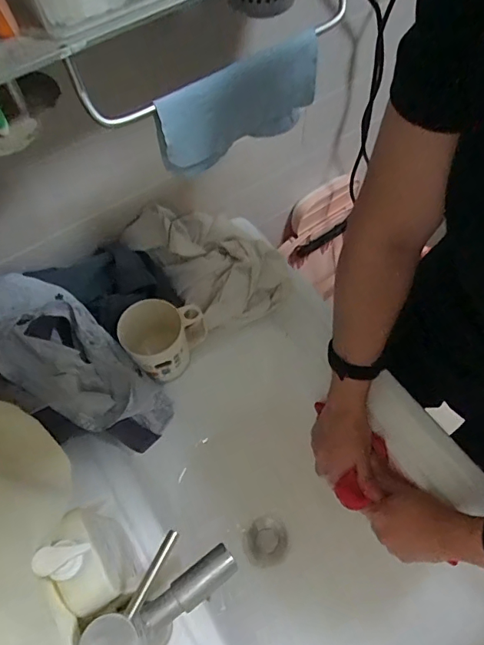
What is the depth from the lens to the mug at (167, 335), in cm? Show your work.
Opposite edges: (116, 334), (206, 334)
Real size parallel to the image plane ≈ 12.0 cm
Apparent size = 206 − 116 = 90 px
Focal length ≈ 450 px
Depth = focal length × real size / apparent size = 450 × 12.0 / 90 = 60.0 cm
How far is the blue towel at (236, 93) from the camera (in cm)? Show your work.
Opposite edges: (158, 143), (316, 68)
Real size parallel to the image plane ≈ 15.7 cm
Apparent size = √((316 − 158)² + (143 − 68)²) = 175 px
Depth = focal length × real size / apparent size = 450 × 15.7 / 175 = 40.4 cm
